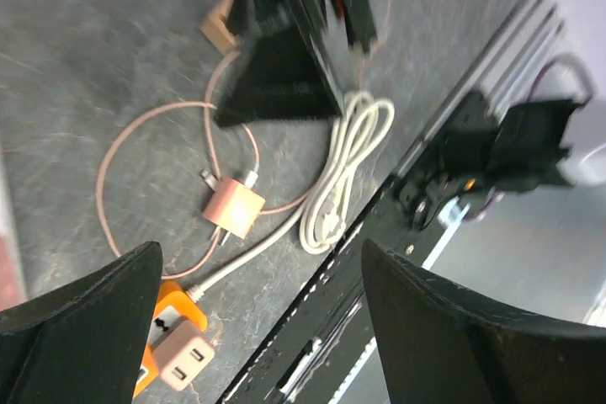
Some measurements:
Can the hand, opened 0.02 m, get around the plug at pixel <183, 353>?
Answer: no
